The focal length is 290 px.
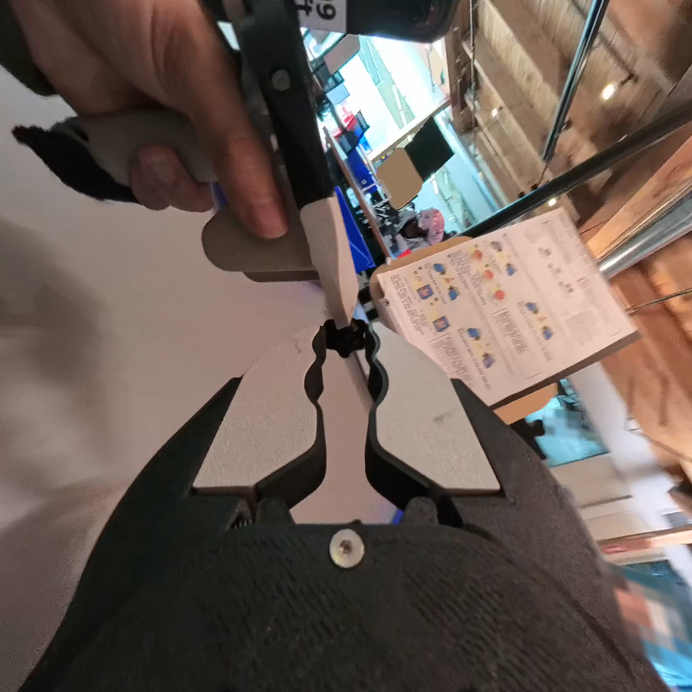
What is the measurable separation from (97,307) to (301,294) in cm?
30.3

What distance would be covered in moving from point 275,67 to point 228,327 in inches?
9.15

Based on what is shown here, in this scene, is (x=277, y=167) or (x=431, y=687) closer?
(x=431, y=687)

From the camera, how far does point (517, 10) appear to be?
3.932 metres

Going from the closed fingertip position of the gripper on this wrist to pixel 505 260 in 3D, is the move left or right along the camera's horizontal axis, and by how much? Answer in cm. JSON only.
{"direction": "right", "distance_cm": 30.1}

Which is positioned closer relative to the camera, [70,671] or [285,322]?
[70,671]

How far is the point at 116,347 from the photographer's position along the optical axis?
7.53 inches

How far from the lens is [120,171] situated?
0.412ft

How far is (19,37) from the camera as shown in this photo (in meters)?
0.100

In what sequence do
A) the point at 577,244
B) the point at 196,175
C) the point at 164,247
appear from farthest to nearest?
the point at 577,244, the point at 164,247, the point at 196,175

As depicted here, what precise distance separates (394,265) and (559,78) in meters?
5.334

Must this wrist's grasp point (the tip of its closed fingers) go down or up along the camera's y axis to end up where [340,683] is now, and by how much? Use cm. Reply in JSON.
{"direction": "down", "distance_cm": 5.1}

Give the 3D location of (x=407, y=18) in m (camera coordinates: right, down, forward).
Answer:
(0.029, -0.152, 0.134)

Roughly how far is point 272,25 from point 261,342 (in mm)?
267

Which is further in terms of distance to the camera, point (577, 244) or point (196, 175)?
point (577, 244)

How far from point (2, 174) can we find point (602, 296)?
2.654 feet

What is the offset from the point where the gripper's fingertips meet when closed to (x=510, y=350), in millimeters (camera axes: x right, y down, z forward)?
(287, 15, 363)

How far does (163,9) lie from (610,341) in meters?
0.715

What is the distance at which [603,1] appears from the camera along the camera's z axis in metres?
2.428

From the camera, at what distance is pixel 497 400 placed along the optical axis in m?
0.490

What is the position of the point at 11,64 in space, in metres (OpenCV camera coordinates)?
(-0.121, -0.102, 0.105)

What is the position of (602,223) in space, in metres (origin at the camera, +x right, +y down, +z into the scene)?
(3.180, -1.522, 3.601)

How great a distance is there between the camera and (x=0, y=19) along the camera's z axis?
9.7 centimetres

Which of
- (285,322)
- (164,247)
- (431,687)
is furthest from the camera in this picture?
(285,322)

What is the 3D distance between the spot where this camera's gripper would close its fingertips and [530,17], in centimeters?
623.7

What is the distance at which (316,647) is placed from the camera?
4.0cm

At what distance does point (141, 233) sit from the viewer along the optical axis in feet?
0.823
